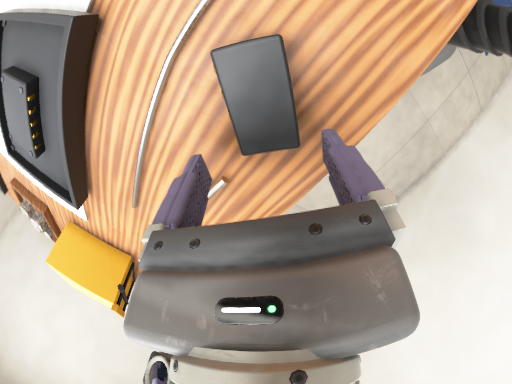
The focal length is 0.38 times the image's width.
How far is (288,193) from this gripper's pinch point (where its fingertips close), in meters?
0.084

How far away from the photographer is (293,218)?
0.217 ft

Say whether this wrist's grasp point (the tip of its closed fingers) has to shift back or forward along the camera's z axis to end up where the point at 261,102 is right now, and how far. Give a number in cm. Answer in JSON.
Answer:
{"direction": "back", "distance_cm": 2.3}

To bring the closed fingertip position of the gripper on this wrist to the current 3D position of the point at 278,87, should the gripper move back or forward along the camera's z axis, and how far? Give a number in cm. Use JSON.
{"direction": "back", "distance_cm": 3.1}

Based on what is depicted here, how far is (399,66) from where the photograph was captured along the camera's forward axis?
11.2cm

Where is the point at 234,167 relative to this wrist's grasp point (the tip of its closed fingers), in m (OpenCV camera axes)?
(-0.028, 0.003, 0.052)

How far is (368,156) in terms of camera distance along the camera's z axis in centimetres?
98.2

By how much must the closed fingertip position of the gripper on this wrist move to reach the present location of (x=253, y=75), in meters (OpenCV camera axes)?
(-0.007, -0.050, -0.036)

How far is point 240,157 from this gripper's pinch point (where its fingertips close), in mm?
48

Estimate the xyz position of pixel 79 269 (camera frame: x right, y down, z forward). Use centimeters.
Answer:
(-39.8, 17.5, 28.3)

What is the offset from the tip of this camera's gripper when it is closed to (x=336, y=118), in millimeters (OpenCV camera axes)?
(68, -38, 6)

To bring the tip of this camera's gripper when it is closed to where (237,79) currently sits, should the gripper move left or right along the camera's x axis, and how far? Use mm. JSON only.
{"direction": "left", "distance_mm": 18}

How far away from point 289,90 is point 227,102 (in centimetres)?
4.5

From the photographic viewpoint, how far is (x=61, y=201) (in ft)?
0.890

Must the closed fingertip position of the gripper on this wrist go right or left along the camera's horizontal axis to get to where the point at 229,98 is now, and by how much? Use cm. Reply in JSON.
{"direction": "left", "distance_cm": 2.4}

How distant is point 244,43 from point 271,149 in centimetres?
8.4

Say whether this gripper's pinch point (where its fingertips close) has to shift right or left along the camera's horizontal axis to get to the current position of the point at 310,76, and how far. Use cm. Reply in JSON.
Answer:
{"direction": "right", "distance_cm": 3.9}

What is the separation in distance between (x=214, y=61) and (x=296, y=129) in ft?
0.257

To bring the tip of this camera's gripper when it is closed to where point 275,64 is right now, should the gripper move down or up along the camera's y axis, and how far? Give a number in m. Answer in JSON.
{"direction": "up", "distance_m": 0.055}

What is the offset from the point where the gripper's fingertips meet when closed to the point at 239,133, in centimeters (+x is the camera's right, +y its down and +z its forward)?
(-1.8, -1.7, -0.5)
